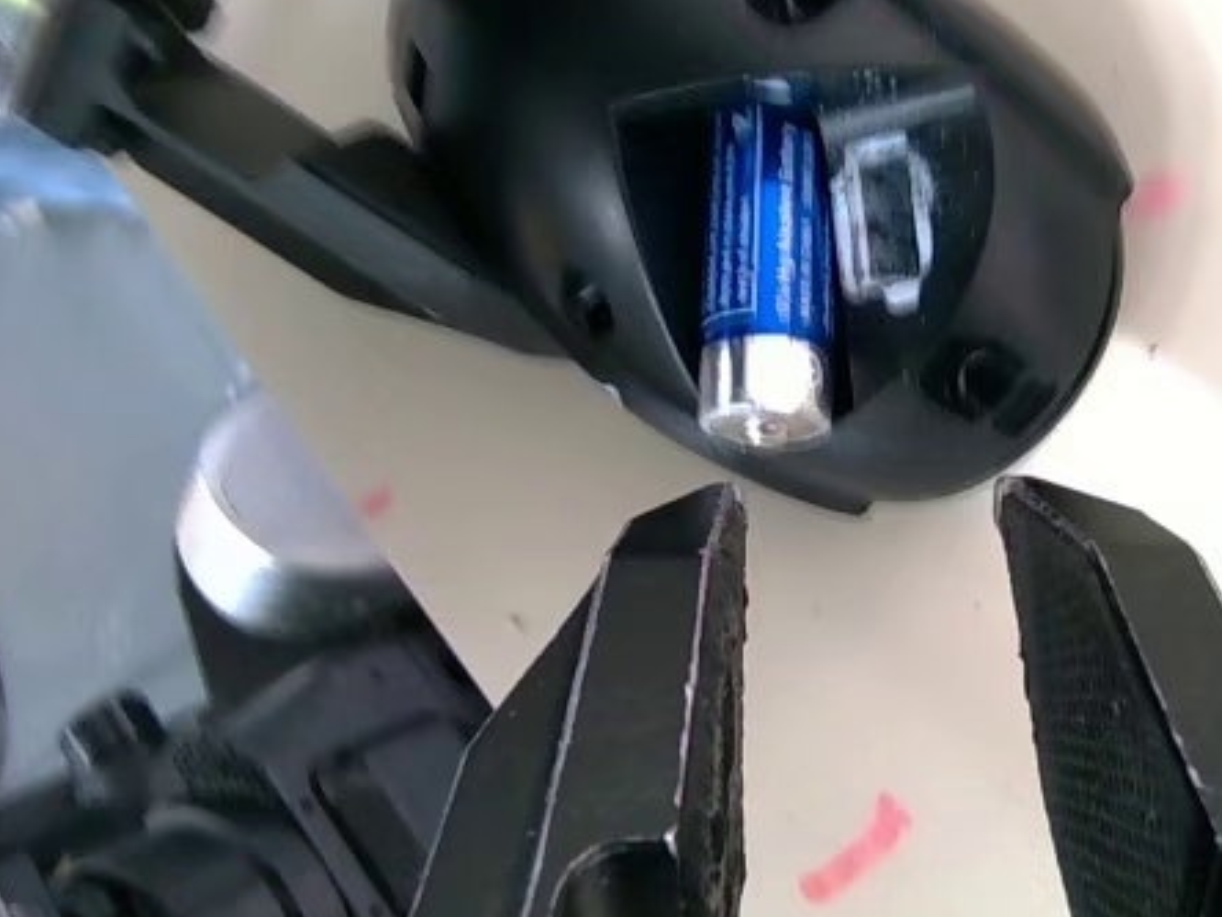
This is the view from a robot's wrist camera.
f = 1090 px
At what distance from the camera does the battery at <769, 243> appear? Maybe 0.11 m.
